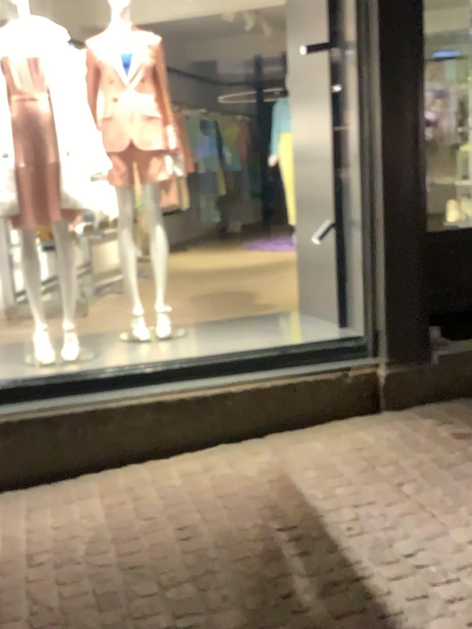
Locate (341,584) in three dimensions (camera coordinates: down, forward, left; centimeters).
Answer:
(83, 261, -32)

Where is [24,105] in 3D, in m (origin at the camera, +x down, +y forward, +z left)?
(-0.97, 3.91, 0.98)

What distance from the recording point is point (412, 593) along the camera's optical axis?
252cm

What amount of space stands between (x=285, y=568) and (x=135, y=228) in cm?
226

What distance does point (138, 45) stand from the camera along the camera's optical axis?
445 cm

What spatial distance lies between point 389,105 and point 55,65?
158 centimetres

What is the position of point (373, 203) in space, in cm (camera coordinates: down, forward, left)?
(-52, 404, -64)

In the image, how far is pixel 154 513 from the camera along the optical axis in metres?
3.27

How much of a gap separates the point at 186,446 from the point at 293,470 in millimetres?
595

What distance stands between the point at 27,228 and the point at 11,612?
6.29ft

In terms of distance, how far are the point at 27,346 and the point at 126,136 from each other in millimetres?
1208

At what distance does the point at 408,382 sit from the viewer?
13.4ft

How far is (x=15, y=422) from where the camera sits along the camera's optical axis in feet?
12.1

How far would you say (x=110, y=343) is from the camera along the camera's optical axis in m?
4.30

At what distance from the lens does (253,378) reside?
398 centimetres

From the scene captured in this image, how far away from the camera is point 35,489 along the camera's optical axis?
3.66m

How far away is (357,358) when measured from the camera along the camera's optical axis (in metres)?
4.15
